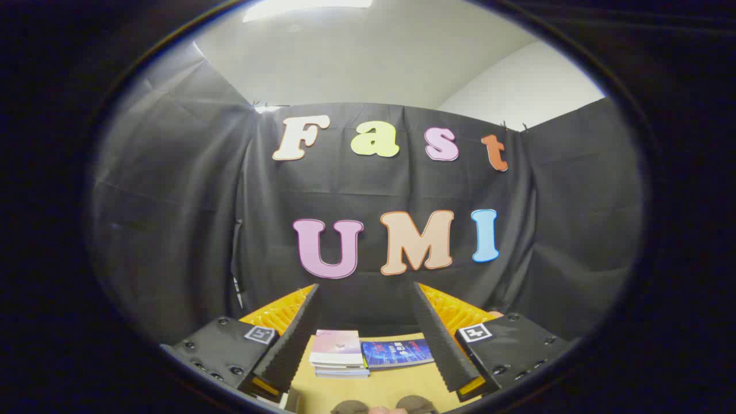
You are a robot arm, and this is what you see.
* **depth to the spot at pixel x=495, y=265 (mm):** 823
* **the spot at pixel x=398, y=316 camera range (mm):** 779
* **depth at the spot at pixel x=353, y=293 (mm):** 786
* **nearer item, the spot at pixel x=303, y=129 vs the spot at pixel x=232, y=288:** spot at pixel x=232, y=288
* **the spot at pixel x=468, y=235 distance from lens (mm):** 867
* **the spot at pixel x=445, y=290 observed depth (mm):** 806
